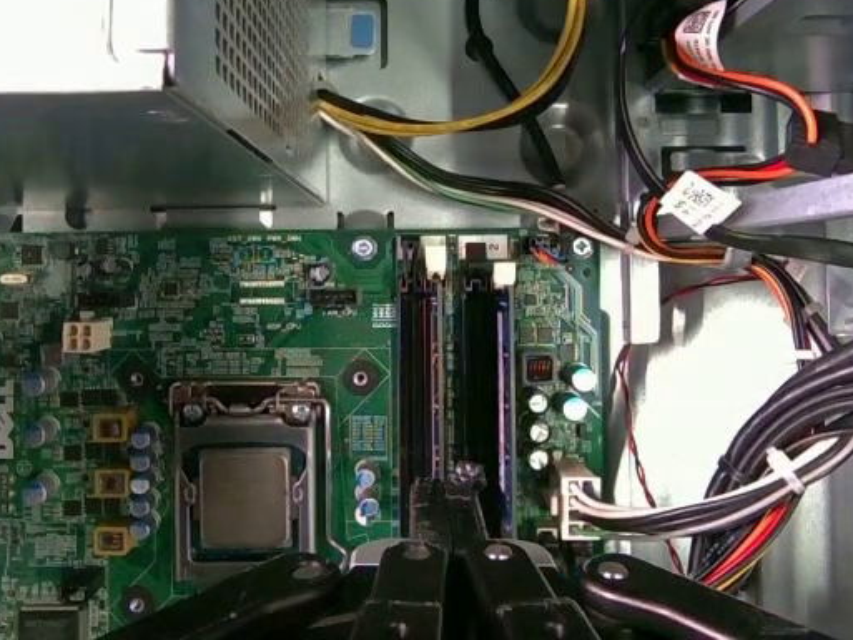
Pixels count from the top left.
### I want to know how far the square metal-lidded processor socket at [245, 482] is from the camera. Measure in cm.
21.3 cm

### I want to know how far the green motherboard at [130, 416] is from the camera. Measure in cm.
21.6 cm

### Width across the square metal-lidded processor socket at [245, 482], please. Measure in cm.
3.0 cm

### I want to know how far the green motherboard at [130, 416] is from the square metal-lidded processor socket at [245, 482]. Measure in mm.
44 mm

